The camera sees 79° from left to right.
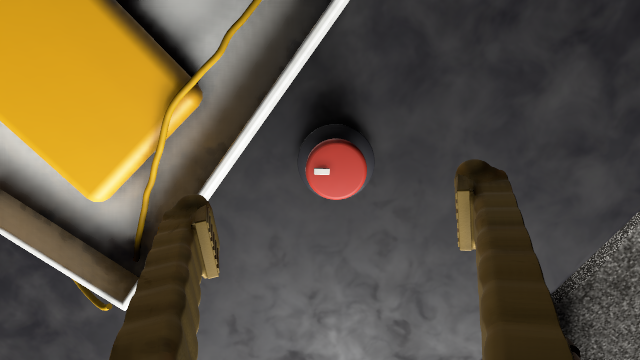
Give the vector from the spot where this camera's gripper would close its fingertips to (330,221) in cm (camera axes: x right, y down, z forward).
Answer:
(0.3, 2.6, 17.0)

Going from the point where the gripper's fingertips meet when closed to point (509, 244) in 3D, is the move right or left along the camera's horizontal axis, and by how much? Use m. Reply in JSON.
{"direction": "right", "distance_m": 0.057}

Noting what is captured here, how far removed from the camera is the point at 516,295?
10.4 centimetres

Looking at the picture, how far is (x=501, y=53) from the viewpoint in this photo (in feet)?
1.160

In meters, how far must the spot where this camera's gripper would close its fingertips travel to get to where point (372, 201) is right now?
0.169

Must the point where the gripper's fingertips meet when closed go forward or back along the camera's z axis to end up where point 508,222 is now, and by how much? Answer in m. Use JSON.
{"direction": "back", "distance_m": 0.084}

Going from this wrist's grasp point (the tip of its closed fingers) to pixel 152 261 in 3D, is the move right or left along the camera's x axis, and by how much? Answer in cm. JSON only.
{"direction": "left", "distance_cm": 7.7}

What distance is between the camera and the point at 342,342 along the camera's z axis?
0.442m

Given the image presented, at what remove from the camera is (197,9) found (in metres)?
0.347

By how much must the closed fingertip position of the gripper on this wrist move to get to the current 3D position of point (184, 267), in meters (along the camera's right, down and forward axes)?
(-0.062, 0.018, -0.079)

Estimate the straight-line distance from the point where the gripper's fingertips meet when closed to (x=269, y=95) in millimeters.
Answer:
134

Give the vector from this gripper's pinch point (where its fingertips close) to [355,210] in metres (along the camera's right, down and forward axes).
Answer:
(0.029, 0.014, 0.166)

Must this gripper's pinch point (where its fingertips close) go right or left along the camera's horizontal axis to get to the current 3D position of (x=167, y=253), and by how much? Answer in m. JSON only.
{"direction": "left", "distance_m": 0.073}

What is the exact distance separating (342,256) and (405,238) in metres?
0.069

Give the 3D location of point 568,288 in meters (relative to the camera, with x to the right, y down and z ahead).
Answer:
(0.791, 0.345, 1.229)

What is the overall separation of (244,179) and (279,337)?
190 mm

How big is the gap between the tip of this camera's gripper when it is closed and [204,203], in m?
0.075

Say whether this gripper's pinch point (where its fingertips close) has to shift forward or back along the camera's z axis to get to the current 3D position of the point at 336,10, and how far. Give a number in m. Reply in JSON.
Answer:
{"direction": "forward", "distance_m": 0.071}

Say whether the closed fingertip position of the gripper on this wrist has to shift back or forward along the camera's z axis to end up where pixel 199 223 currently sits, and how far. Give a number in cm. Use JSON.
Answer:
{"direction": "back", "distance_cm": 3.9}

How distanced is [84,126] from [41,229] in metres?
0.126
